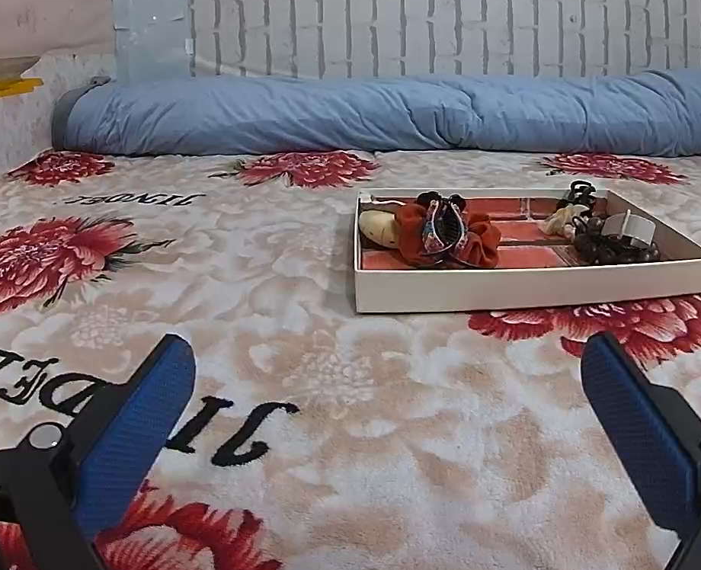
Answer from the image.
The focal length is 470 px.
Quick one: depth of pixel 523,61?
Approximately 122.9 cm.

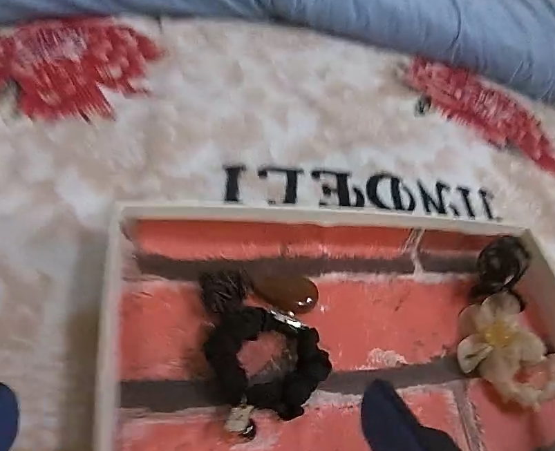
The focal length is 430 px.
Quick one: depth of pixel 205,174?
Approximately 32.4 cm.

